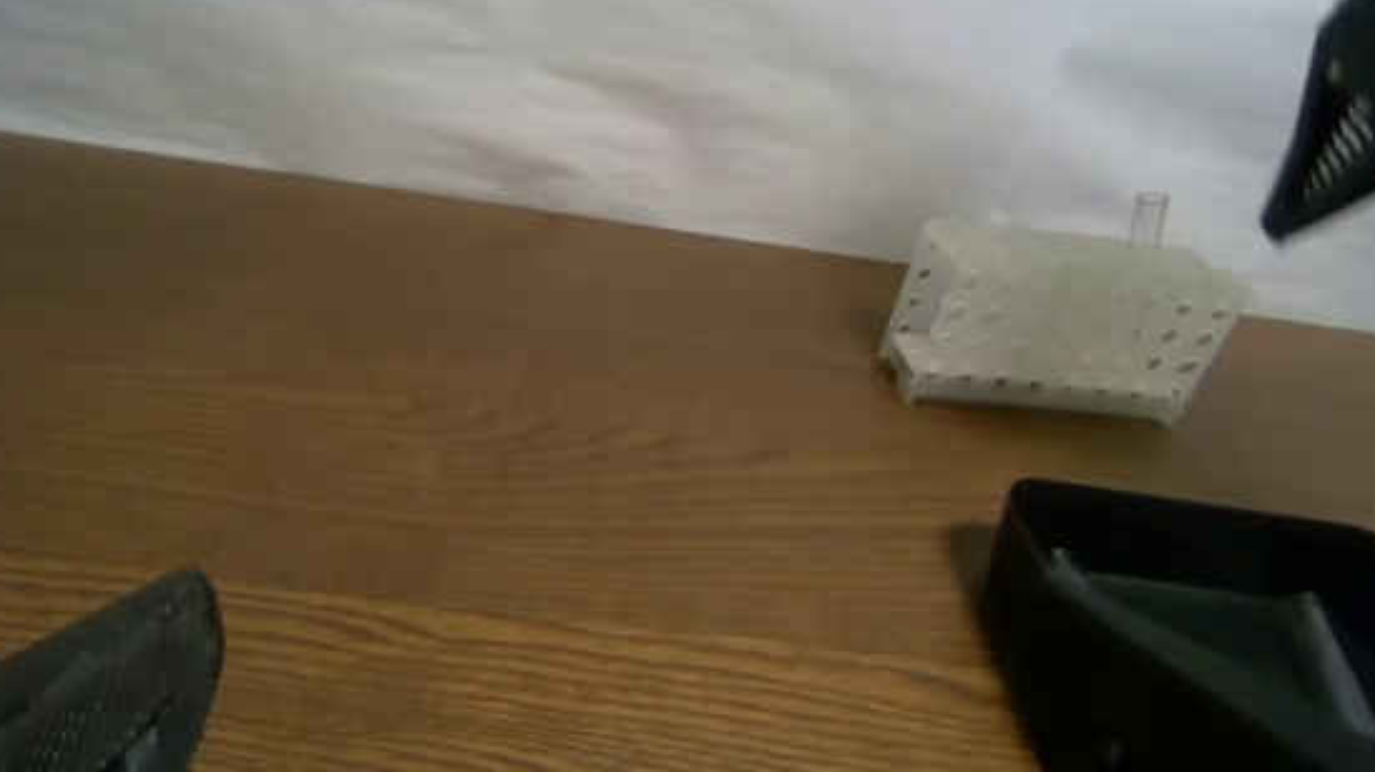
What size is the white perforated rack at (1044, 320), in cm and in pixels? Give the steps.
True size ≈ 18.4 cm
Opposite edges: (897, 302), (1228, 331)
Size in the image = √((1228 - 897)² + (331 - 302)²) = 332 px
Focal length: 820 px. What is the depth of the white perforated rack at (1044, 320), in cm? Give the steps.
Depth = focal length × true size / size in the image = 820 × 18.4 / 332 = 45.4 cm
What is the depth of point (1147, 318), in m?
0.455
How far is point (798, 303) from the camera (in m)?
0.566
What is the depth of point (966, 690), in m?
0.307
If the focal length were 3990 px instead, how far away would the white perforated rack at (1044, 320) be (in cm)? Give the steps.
Depth = focal length × true size / size in the image = 3990 × 18.4 / 332 = 221.1 cm
